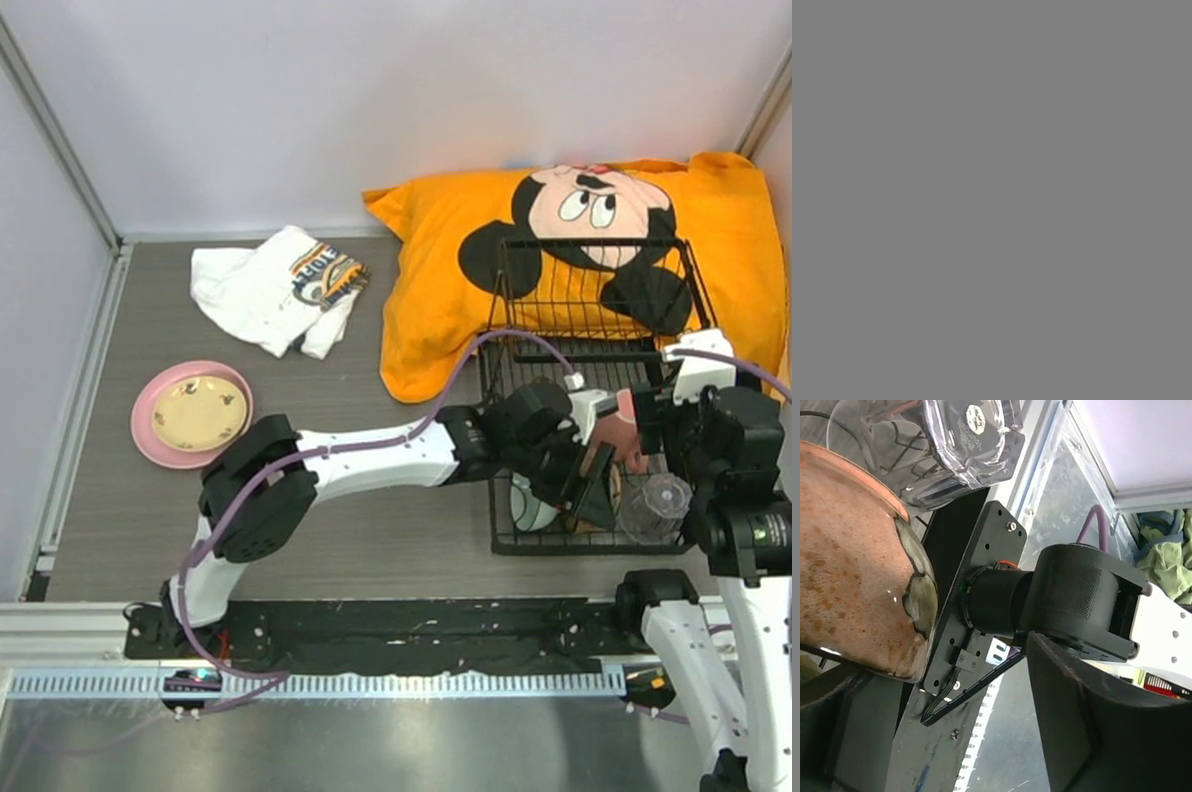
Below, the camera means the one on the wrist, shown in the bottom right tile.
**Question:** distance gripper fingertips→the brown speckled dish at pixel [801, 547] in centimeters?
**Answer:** 8.3

